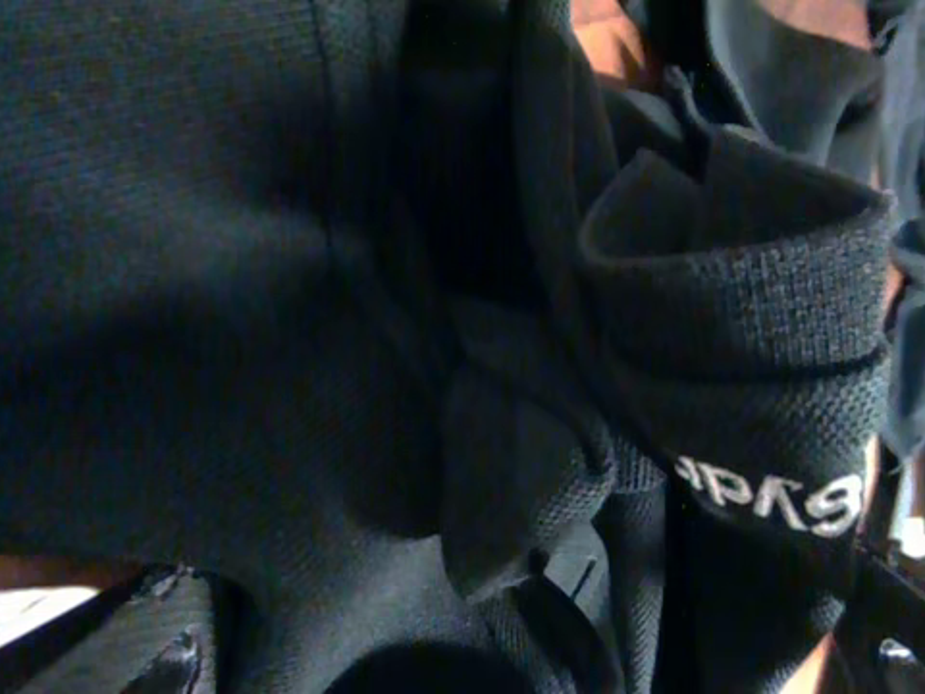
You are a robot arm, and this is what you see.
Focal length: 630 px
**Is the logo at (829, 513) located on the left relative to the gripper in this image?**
No

